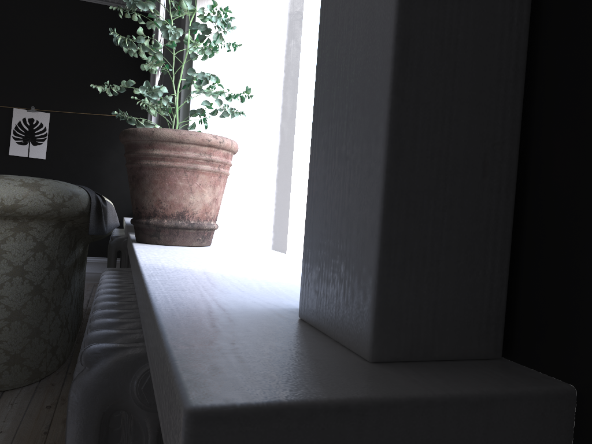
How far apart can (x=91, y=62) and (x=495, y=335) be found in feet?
22.8

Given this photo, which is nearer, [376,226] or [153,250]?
[376,226]

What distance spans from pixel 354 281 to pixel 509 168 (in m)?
0.17

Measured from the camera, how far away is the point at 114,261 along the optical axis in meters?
3.44

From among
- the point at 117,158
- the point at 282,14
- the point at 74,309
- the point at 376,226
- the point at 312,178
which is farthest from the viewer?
the point at 117,158

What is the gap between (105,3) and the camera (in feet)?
21.1

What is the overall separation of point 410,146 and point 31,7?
716 cm

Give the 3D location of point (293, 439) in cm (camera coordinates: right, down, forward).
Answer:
(0, 13, 32)

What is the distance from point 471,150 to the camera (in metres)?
0.44

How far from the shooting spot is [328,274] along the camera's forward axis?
0.51 m

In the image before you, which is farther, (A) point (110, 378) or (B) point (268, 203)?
(B) point (268, 203)

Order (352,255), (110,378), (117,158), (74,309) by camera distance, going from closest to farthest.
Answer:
(352,255) → (110,378) → (74,309) → (117,158)

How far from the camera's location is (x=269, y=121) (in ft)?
6.95

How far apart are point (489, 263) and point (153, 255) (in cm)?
92

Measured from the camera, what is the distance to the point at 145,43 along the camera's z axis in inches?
63.3

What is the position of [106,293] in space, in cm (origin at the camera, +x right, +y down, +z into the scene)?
(-46, 15, 125)

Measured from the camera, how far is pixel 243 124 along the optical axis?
6.83 feet

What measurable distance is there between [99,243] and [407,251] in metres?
6.70

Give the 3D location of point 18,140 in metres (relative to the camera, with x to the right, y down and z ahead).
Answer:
(-3.36, -1.11, 6.21)

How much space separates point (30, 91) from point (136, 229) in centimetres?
567

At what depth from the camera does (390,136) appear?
16.3 inches

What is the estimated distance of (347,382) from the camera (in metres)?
0.36

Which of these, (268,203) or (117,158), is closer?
(268,203)
